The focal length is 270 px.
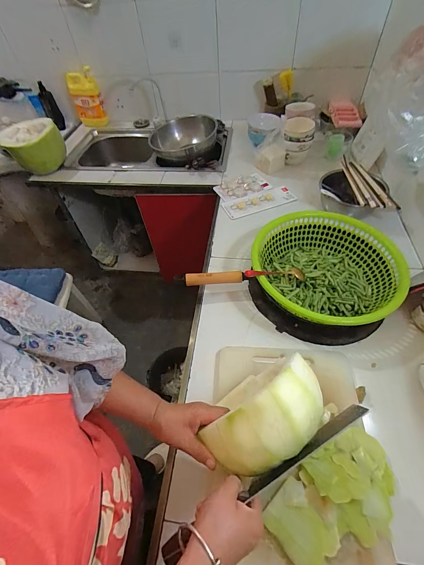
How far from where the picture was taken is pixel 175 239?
1.400 metres

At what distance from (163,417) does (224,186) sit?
2.727ft

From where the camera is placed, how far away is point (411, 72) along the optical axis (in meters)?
0.526

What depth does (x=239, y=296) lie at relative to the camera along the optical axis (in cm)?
72.4

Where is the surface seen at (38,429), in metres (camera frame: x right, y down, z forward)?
(-0.149, 0.127, 0.233)

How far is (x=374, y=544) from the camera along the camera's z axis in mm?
413

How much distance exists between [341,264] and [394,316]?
191 millimetres

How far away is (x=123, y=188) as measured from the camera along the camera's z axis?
3.606 ft

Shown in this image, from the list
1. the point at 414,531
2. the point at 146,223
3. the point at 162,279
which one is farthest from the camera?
the point at 162,279

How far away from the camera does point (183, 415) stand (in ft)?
1.313

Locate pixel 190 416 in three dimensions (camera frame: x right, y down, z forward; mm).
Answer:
(-32, 198, 399)

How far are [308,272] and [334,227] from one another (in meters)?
0.183

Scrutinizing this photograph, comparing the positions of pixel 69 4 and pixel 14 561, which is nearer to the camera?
pixel 14 561

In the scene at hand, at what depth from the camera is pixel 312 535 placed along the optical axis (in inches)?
16.17

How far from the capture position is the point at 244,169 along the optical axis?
1080mm

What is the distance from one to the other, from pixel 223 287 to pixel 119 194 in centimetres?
83.9

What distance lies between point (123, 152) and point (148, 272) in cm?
68.4

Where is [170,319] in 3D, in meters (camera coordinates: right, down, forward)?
(-0.239, 0.217, 1.572)

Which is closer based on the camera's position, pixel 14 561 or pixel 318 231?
pixel 14 561

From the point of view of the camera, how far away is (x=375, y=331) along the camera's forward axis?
24.87 inches

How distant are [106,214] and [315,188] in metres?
1.137

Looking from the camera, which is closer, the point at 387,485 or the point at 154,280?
the point at 387,485

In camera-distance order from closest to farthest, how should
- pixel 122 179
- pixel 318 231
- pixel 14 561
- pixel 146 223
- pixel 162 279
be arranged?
pixel 14 561 → pixel 318 231 → pixel 122 179 → pixel 146 223 → pixel 162 279
